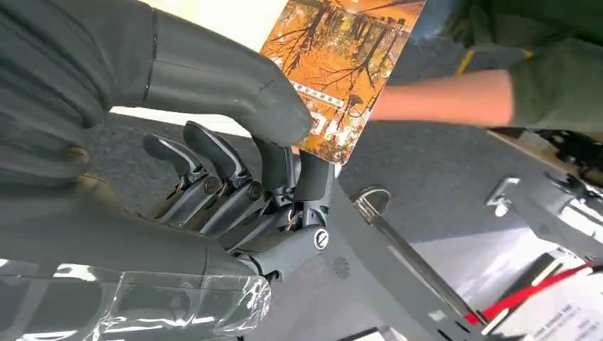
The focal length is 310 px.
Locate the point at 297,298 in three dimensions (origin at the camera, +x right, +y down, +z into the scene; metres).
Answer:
(-0.037, 0.939, 2.286)

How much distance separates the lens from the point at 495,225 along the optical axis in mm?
3379

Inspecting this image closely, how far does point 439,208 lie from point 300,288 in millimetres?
1297

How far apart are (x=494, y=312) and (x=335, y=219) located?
2.981 ft

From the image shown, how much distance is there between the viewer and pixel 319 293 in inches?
94.39

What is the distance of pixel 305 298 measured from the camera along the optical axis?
234.1cm

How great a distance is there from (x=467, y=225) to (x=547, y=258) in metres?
3.50

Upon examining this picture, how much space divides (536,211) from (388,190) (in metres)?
1.62

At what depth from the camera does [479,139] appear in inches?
86.75

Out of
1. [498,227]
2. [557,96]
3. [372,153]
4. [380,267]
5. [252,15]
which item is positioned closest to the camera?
[252,15]

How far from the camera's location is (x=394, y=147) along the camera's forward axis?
1807mm

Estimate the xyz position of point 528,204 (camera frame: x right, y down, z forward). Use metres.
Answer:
(2.015, 0.279, 2.710)

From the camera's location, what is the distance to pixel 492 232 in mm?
3468

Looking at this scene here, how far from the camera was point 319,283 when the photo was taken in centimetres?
229.9

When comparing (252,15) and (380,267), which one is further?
(380,267)

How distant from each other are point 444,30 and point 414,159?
1.40 metres

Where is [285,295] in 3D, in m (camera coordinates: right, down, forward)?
(-0.121, 0.875, 2.179)

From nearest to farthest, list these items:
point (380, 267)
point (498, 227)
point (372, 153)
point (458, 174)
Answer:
1. point (380, 267)
2. point (372, 153)
3. point (458, 174)
4. point (498, 227)

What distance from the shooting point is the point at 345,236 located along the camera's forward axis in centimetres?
126.3

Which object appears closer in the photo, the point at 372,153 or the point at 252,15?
the point at 252,15

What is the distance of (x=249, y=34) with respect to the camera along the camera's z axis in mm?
334

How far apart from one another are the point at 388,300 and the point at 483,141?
1.73 metres

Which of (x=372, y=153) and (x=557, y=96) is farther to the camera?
(x=372, y=153)
